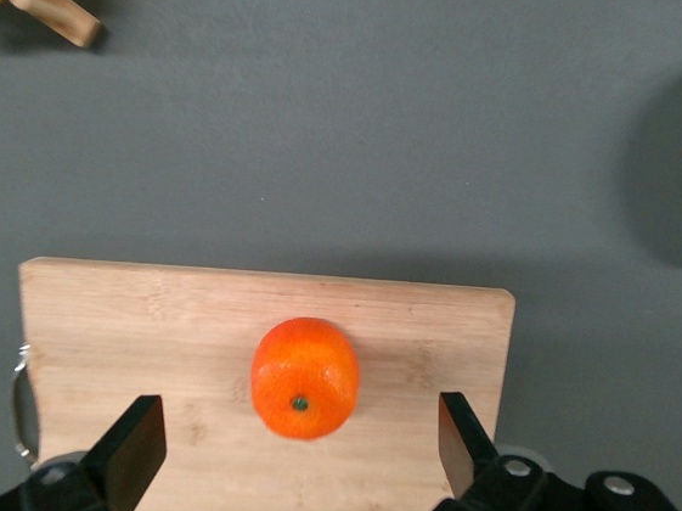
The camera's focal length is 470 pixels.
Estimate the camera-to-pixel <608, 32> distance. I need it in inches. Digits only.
11.4
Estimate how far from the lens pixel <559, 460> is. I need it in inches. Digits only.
14.0
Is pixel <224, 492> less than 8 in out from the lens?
no
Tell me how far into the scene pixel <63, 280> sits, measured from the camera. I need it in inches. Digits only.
12.3
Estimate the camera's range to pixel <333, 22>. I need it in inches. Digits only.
11.4
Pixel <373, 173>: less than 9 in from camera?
no
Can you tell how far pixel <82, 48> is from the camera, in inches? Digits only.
11.4
